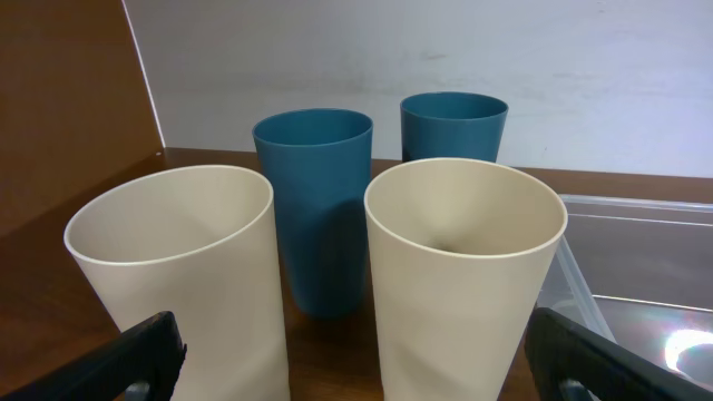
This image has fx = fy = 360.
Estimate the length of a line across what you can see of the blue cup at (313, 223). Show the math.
Physical size ~ 18.1 cm
Edges: (313, 109), (313, 315)
Apparent size = 315 - 109 = 206 px
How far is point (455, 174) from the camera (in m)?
0.211
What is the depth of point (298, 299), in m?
0.327
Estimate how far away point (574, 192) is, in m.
0.513
